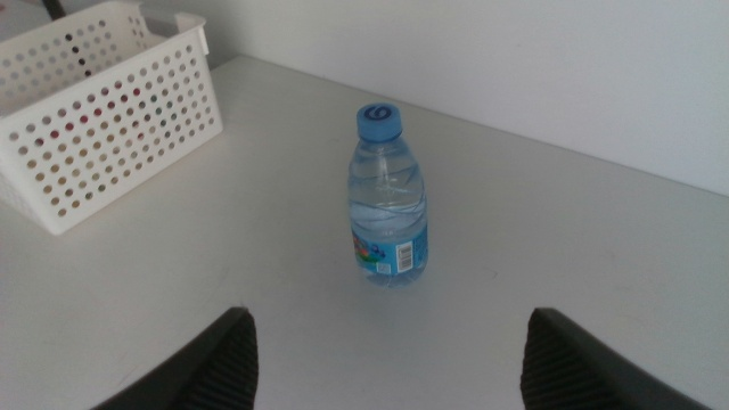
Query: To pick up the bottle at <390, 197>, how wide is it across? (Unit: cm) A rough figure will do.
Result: 6
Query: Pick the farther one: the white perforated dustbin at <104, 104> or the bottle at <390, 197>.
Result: white perforated dustbin
